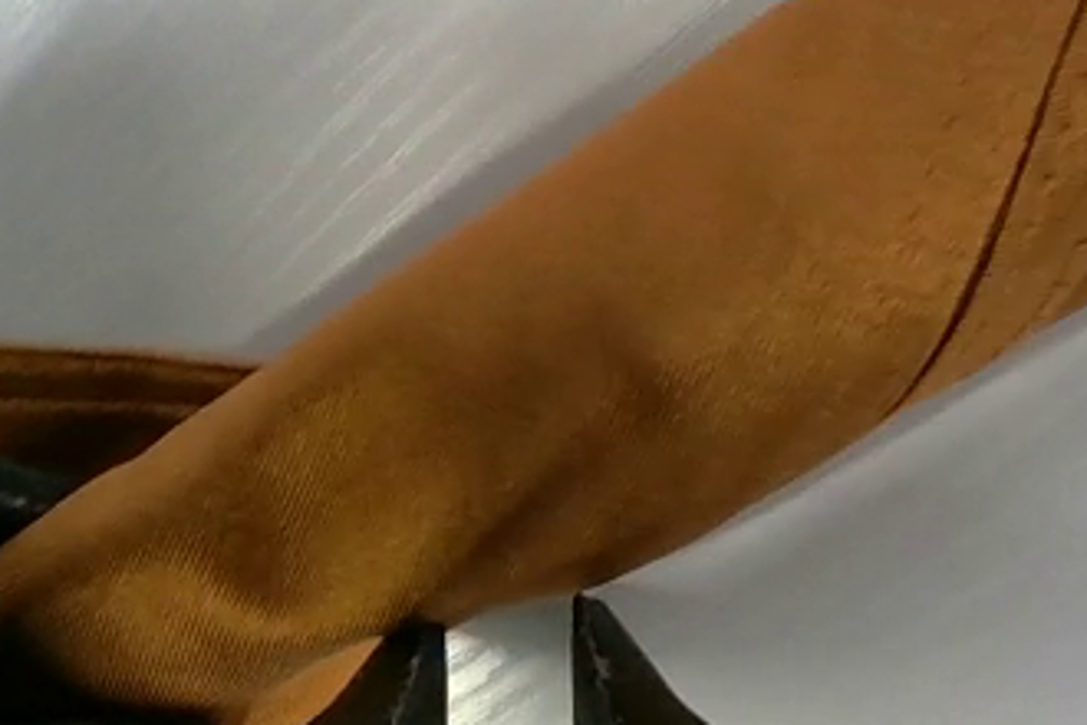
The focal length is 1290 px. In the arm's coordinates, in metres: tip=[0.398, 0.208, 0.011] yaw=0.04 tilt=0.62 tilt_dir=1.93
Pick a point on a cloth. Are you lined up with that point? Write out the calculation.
Cloth: at (1082, 77)
Going straight down, the gripper lands at: (507, 608)
Gap right in the picture ≈ 0.055 m
Gap up in the picture ≈ 0.059 m
Picture right, in the arm's axes = (cos(yaw), sin(yaw)) = (cos(0.04), sin(0.04)) = (0.999, 0.040)
Picture up, in the arm's axes = (-sin(yaw), cos(yaw)) = (-0.040, 0.999)
Move = gap right × picture right + gap up × picture up = 0.055 × (0.999, 0.040) + 0.059 × (-0.040, 0.999) = (0.053, 0.061) m
Goal = tip + move = (0.398, 0.208) + (0.053, 0.061) = (0.451, 0.269) m
Length of the move = √(0.053² + 0.061²) = 0.081 m
Lined up (within 0.02 m)? 0.081 ≥ 0.02, so no
